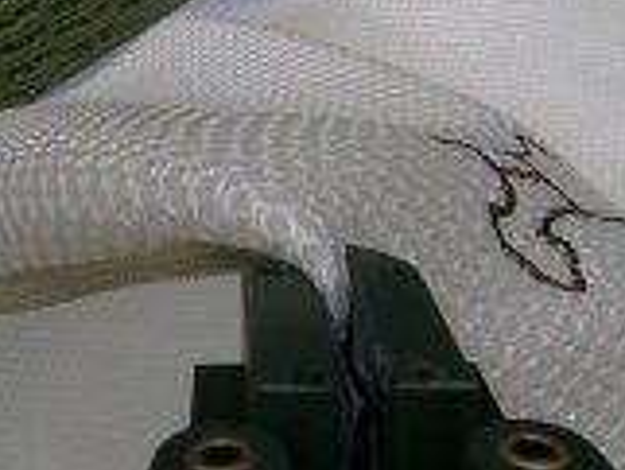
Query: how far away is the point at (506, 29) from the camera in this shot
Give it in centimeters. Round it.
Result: approximately 34 centimeters
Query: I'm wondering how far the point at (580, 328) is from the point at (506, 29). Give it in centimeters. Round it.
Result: approximately 19 centimeters
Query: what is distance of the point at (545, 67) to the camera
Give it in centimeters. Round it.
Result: approximately 33 centimeters
